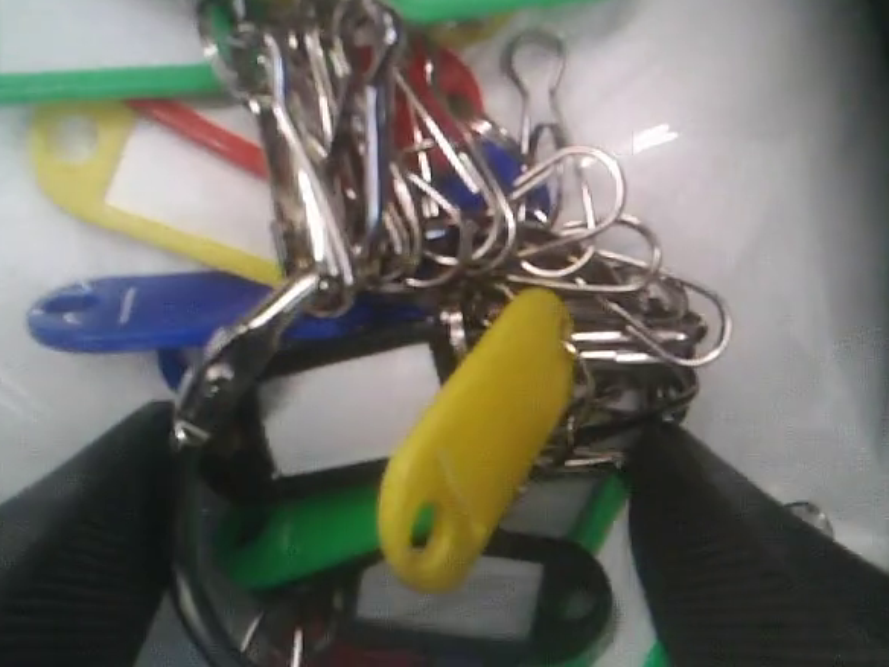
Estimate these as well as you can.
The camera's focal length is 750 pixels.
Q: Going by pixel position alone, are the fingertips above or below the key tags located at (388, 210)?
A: The fingertips appear below the key tags located at (388, 210) in the picture.
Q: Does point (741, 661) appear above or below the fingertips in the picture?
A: Point (741, 661) appears below the fingertips in the picture.
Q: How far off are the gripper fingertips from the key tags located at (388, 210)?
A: Distance is 0.044m.
